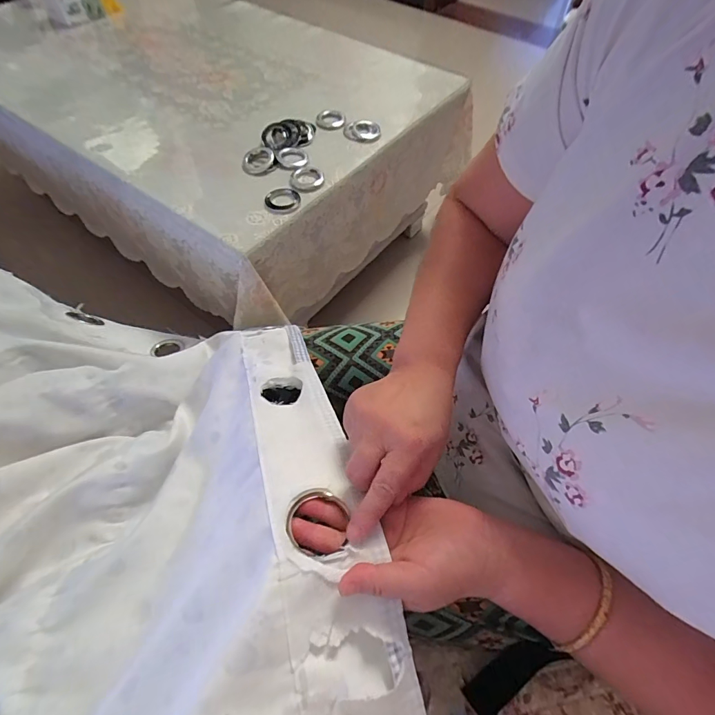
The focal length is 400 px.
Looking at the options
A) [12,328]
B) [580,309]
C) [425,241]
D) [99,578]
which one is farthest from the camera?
[425,241]

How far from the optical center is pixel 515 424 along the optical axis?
272 mm

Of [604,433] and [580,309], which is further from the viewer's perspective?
[580,309]

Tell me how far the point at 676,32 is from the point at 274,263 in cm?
63.0

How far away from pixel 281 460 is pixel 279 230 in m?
0.476

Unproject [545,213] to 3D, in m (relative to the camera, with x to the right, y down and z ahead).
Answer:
(0.127, -0.097, 0.267)

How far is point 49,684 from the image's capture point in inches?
11.46

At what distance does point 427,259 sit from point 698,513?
10.61 inches

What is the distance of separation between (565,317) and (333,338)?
1.036ft

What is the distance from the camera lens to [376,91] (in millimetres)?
982

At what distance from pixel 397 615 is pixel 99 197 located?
1.034 meters

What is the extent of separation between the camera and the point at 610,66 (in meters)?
0.209

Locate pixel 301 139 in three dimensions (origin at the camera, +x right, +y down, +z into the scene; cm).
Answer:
(-11.5, -45.1, 82.0)

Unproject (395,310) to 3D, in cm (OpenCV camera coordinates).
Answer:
(12.9, -16.0, 133.8)

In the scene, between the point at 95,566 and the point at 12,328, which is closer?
the point at 95,566

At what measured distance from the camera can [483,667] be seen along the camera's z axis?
402 millimetres

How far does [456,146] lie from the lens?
105.2 cm

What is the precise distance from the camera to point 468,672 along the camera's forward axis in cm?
39.9

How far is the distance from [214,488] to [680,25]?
461mm

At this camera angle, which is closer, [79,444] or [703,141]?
[703,141]

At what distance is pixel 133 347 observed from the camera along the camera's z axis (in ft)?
2.464

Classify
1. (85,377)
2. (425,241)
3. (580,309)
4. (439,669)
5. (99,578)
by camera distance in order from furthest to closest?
1. (425,241)
2. (85,377)
3. (439,669)
4. (99,578)
5. (580,309)

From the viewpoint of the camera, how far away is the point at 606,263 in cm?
22.2
